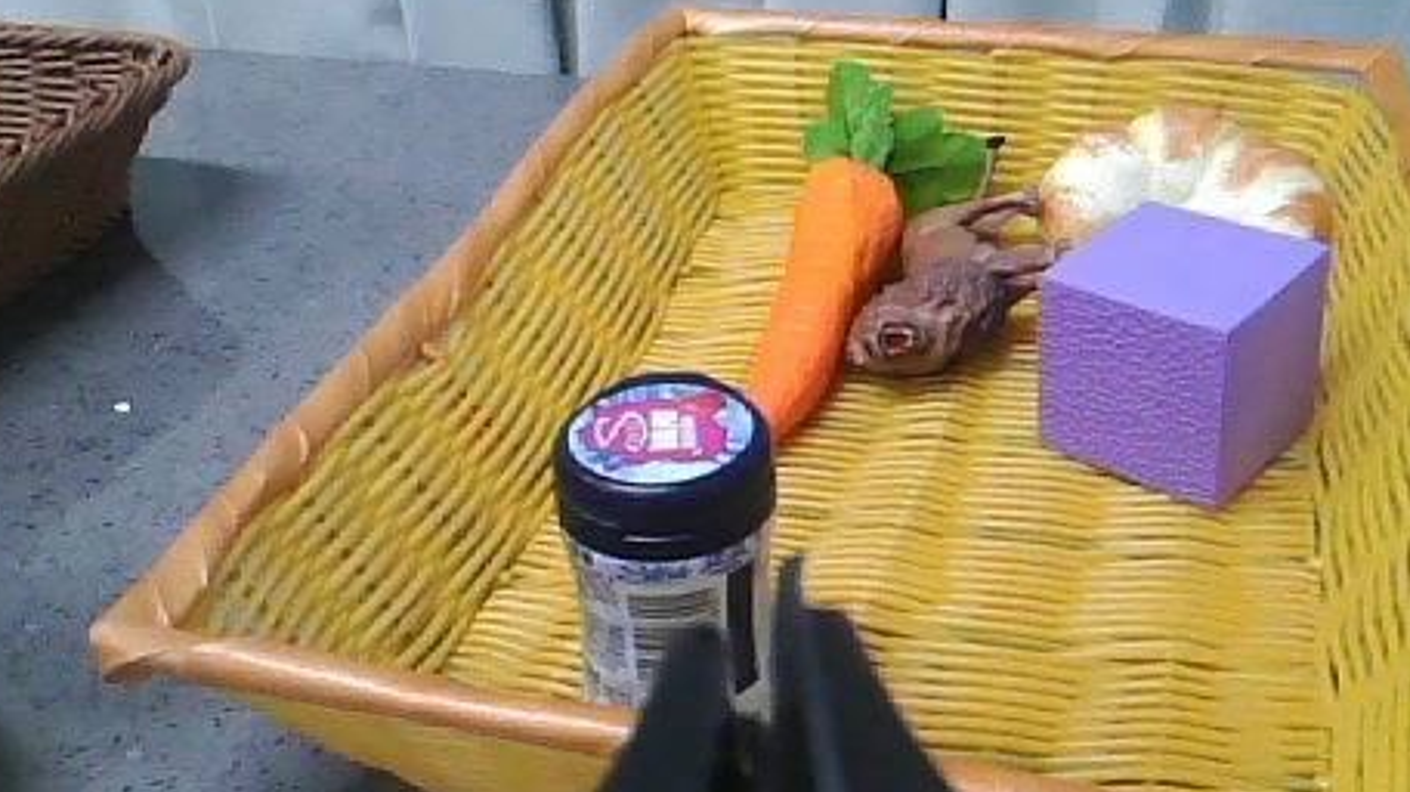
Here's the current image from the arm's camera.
Input: Trimming the picture from its right side, which would disappear sooner: the toy carrot or the jar?
Output: the toy carrot
Input: If a flash went off at the camera, which object would its light reach first, the toy carrot or the jar?
Output: the jar
Input: Which side of the yellow basket at (1340, 682) do I nudge, right or left, so it ends up farther from the middle of the image?
Output: left
Input: Splitting the picture with one vertical line so the purple block at (1182, 317) and the toy carrot land on different sides, which side gets the toy carrot: right or left?
Output: left
Input: Using column numbers that increase to the right, is the column of the purple block at (1182, 317) the smaller number compared with the jar?
Output: no
Input: Moving sideways, through which edge could the yellow basket at (1340, 682) leave the frame after the shorter trip: left or right?
Output: right
